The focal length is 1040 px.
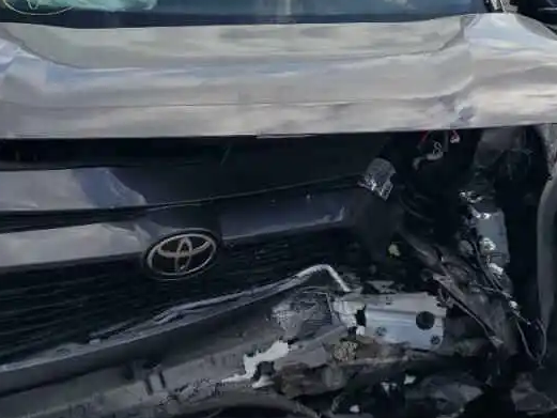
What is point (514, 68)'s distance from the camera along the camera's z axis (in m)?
2.53

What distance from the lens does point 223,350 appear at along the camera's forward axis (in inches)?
88.0

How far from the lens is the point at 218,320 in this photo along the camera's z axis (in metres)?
2.22

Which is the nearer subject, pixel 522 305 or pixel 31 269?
pixel 31 269

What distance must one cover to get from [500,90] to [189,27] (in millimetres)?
1036

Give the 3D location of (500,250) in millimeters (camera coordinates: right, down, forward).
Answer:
(530, 99, 2530)

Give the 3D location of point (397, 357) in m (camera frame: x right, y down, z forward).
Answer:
(0.26, 0.33, 2.37)

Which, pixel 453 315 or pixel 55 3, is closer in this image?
pixel 453 315

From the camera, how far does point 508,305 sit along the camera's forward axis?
244 centimetres

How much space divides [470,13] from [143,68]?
126cm

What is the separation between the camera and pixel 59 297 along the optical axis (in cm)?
214

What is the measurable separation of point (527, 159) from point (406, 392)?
67 cm

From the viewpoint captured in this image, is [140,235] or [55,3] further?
[55,3]

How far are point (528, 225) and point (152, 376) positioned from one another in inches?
39.1

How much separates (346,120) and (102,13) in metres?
1.27

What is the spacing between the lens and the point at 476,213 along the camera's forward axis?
2.55m

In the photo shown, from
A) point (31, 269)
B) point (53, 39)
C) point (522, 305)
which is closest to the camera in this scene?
point (31, 269)

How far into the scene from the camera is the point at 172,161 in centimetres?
224

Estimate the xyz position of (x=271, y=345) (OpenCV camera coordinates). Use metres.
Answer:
(-0.02, 0.30, 2.27)

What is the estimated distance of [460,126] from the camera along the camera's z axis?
2.27 meters

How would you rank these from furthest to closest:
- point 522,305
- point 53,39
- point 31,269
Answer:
point 53,39 > point 522,305 > point 31,269

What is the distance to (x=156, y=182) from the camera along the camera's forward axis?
2177 millimetres

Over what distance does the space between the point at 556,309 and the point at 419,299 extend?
33 cm
